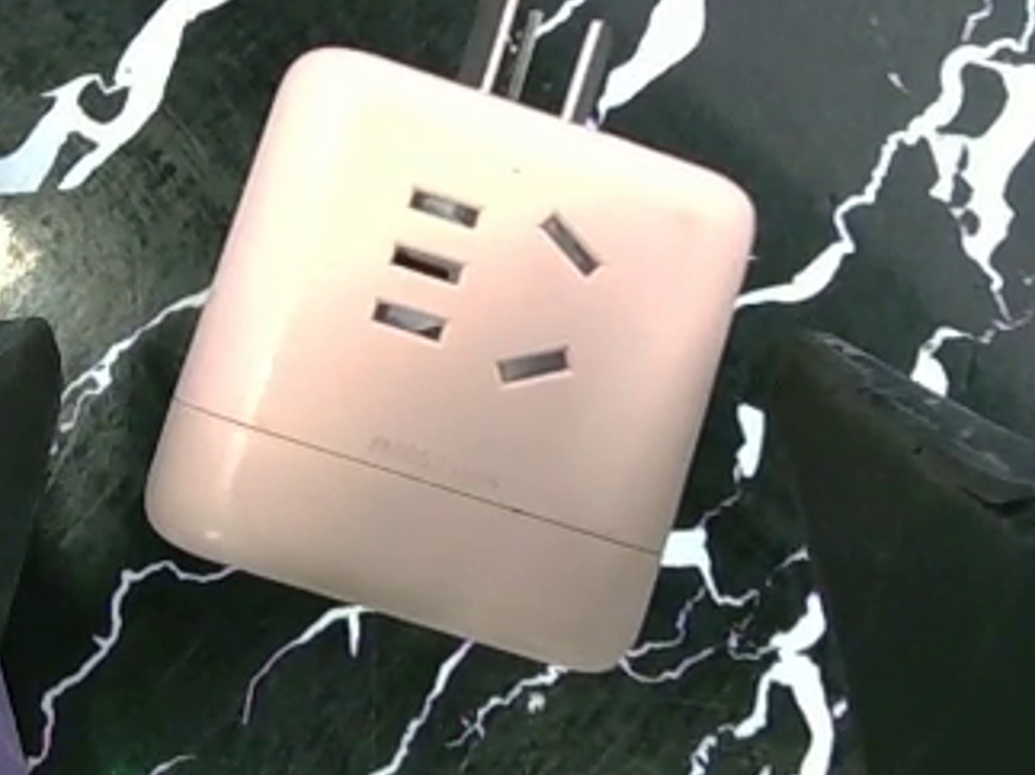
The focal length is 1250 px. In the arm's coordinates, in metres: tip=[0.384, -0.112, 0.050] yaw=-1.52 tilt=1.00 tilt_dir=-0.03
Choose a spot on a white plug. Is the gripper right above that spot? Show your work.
White plug: at (443, 392)
Where the gripper would land: (414, 375)
Offset right in the picture ≈ 0.001 m
Offset up in the picture ≈ -0.002 m
Picture right, in the arm's axes = (cos(yaw), sin(yaw)) = (cos(-1.52), sin(-1.52)) = (0.051, -0.999)
Picture up, in the arm's axes = (-sin(yaw), cos(yaw)) = (0.999, 0.051)
Move = offset right × picture right + offset up × picture up = 0.001 × (0.051, -0.999) + (-0.002) × (0.999, 0.051) = (-0.002, -0.001) m
Target = tip + move = (0.384, -0.112) + (-0.002, -0.001) = (0.382, -0.113) m
Length of the move = √((-0.002)² + (-0.001)²) = 0.002 m
Lined up (within 0.02 m)? 0.002 < 0.02, so yes
